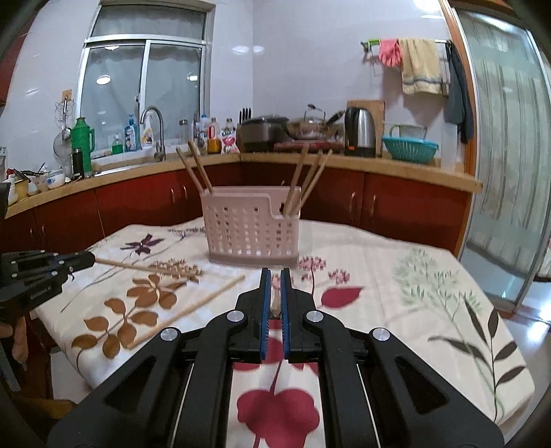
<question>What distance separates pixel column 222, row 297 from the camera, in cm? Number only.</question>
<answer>32.1</answer>
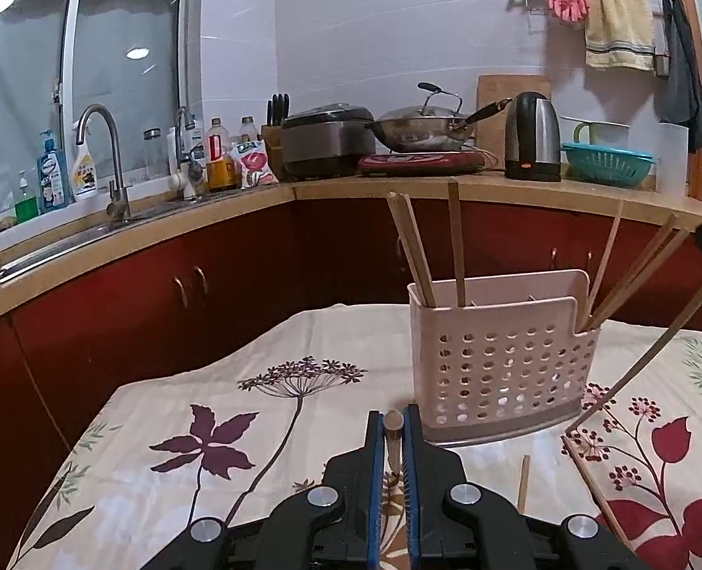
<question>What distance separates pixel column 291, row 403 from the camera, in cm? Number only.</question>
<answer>41.2</answer>
